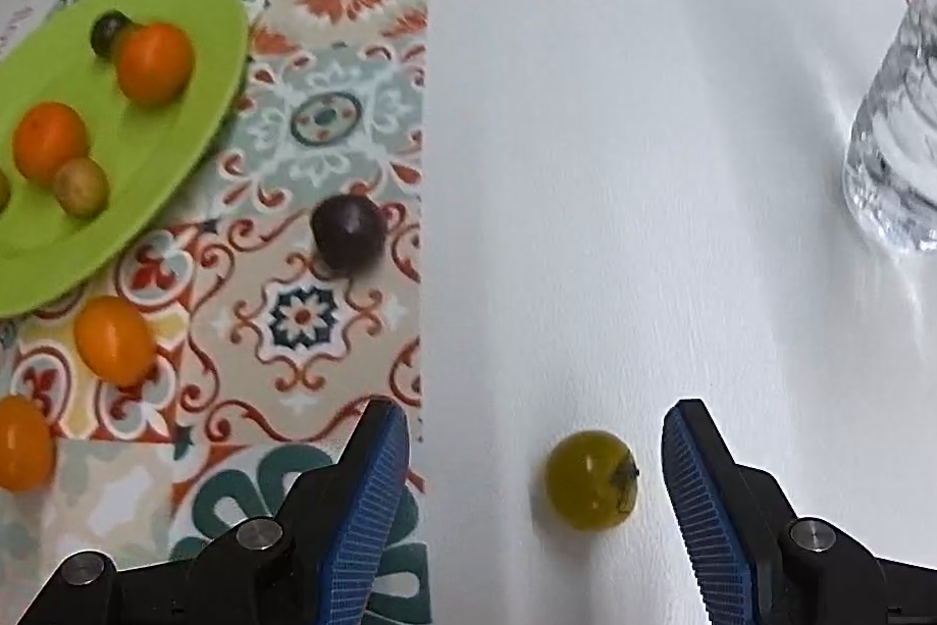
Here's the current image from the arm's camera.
I'm wondering whether the green tomato @ (590, 474) is less wide than 6 centimetres. -> Yes.
